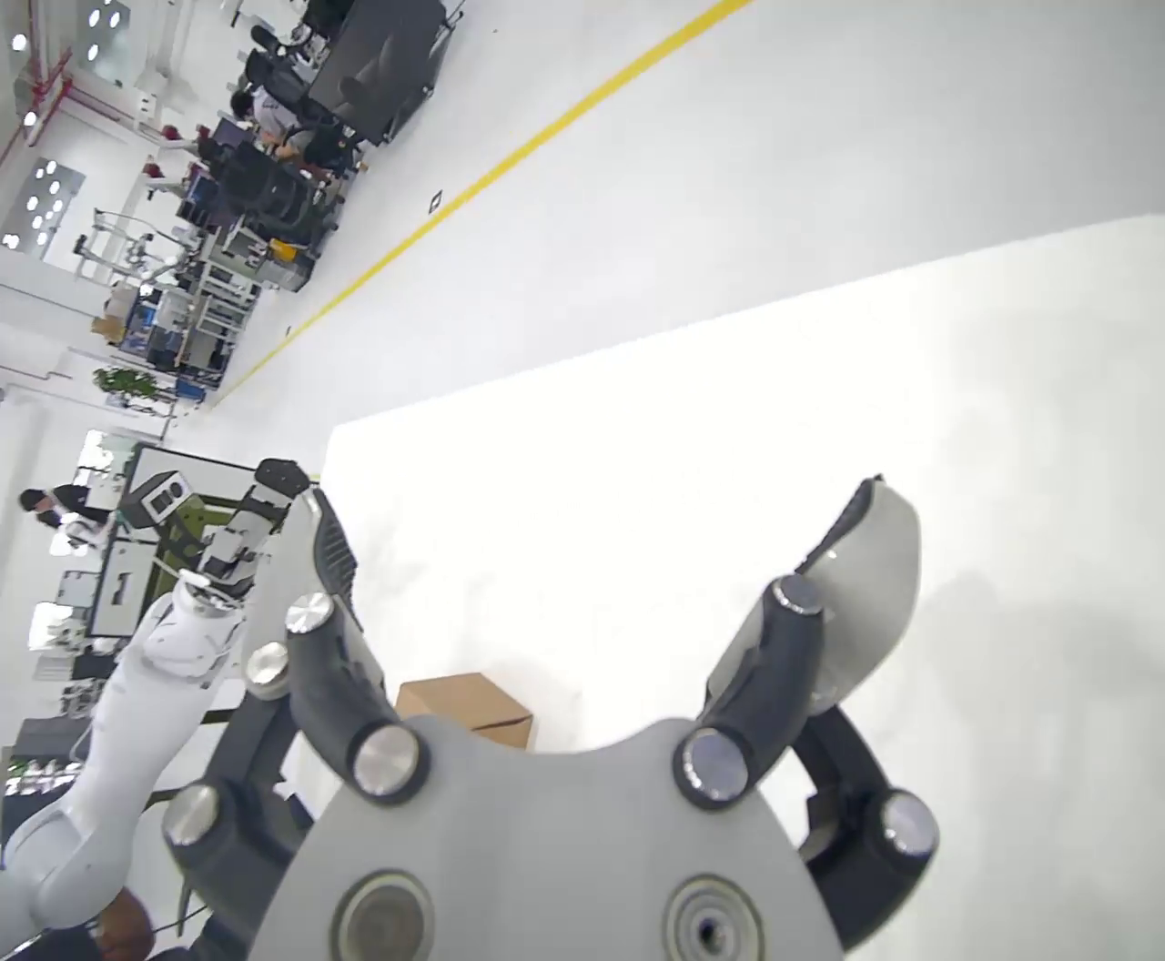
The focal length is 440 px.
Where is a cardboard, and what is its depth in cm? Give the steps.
Position in the image: (475, 702)
Opposite edges: (401, 685), (531, 719)
Apparent size = sqrt((531 - 401)^2 + (719 - 685)^2) = 134 px
Actual size ≈ 11.3 cm
Depth = focal length * actual size / apparent size = 440 * 11.3 / 134 = 37.1 cm
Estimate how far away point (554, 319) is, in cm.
146.6
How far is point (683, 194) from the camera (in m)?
1.215
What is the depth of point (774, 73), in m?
1.098
